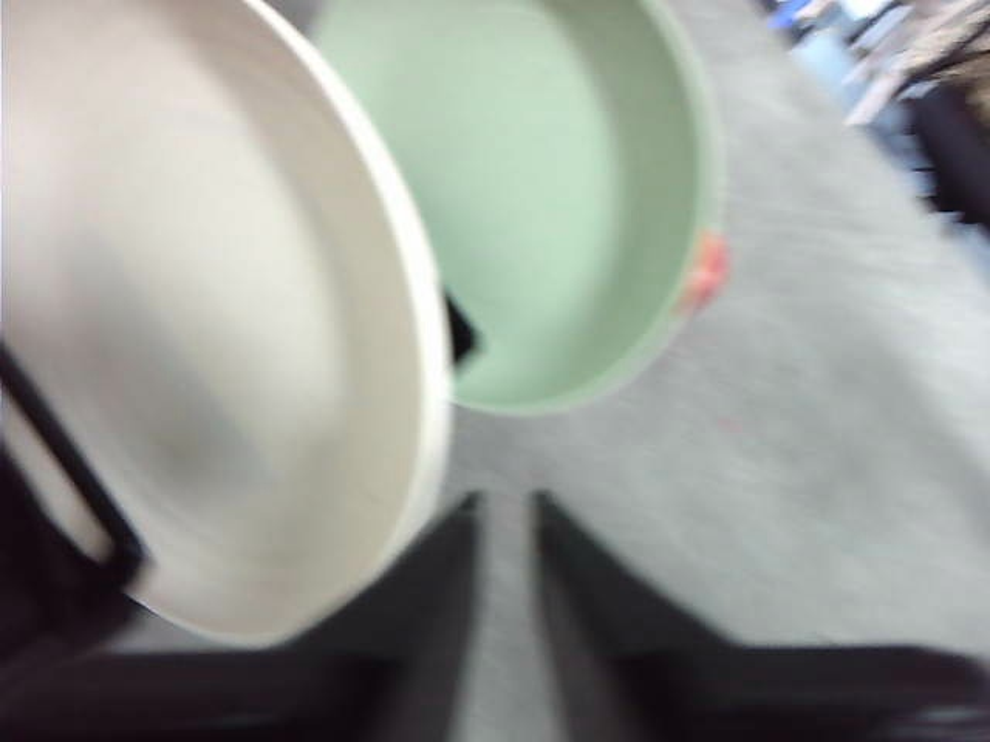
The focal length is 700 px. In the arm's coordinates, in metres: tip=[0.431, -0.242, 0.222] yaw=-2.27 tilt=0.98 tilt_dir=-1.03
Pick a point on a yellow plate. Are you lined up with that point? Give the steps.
Yellow plate: at (200, 325)
Spot straight below the gripper: (290, 688)
Gap right in the image ~ -0.062 m
Gap up in the image ~ 0.091 m
Image right, in the arm's axes = (cos(yaw), sin(yaw)) = (cos(-2.27), sin(-2.27)) = (-0.644, -0.765)
Image up, in the arm's axes = (-sin(yaw), cos(yaw)) = (0.765, -0.644)
Move = gap right * image right + gap up * image up = -0.062 * (-0.644, -0.765) + 0.091 * (0.765, -0.644) = (0.110, -0.011) m
Target = tip + move = (0.431, -0.242) + (0.110, -0.011) = (0.541, -0.253) m
Length of the move = sqrt(0.110**2 + (-0.011)**2) = 0.111 m
Lined up (within 0.02 m)? 0.111 >= 0.02, so no
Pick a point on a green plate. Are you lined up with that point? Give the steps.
Green plate: at (542, 200)
Spot straight below the gripper: (290, 688)
Gap right in the image ~ 0.055 m
Gap up in the image ~ 0.180 m
Image right, in the arm's axes = (cos(yaw), sin(yaw)) = (cos(-2.27), sin(-2.27)) = (-0.644, -0.765)
Image up, in the arm's axes = (-sin(yaw), cos(yaw)) = (0.765, -0.644)
Move = gap right * image right + gap up * image up = 0.055 * (-0.644, -0.765) + 0.180 * (0.765, -0.644) = (0.102, -0.158) m
Target = tip + move = (0.431, -0.242) + (0.102, -0.158) = (0.533, -0.400) m
Length of the move = sqrt(0.102**2 + (-0.158)**2) = 0.188 m
Lined up (within 0.02 m)? 0.188 >= 0.02, so no
